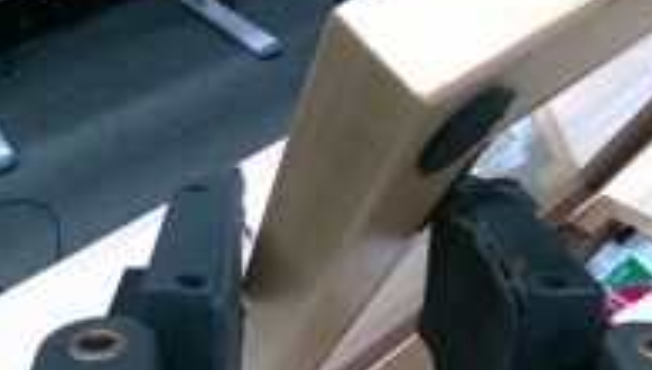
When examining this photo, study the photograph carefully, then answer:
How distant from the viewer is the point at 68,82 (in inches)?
78.77

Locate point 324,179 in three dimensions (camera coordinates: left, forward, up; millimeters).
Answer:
(0, 80, 1)

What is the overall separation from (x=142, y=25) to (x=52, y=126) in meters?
0.561

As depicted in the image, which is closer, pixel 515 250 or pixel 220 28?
pixel 515 250

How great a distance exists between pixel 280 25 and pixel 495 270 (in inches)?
84.44

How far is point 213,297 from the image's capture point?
0.251ft

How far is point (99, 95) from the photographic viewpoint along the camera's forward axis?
193.1 cm

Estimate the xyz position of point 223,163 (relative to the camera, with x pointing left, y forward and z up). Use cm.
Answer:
(23.3, 163.8, 4.9)

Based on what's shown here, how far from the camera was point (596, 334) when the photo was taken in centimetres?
7.8

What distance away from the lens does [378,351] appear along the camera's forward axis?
27.8 centimetres

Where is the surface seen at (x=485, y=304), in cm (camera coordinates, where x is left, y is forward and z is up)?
(-1.8, 8.5, -1.4)

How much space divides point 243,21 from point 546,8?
82.18 inches

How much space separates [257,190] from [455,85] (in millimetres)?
443

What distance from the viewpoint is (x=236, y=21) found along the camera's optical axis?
210.0 cm

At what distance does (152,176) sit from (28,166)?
32.4 centimetres

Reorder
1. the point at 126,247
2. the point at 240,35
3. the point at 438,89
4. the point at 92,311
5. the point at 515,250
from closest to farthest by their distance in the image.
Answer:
the point at 438,89 < the point at 515,250 < the point at 92,311 < the point at 126,247 < the point at 240,35

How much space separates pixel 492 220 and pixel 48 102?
1.994 meters

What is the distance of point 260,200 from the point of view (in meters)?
0.494

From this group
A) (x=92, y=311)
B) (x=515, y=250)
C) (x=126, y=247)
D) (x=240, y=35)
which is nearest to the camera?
(x=515, y=250)

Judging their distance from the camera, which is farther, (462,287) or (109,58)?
(109,58)

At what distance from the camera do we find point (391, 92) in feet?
0.217

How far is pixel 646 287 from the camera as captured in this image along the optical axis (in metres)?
0.326

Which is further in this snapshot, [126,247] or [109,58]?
[109,58]
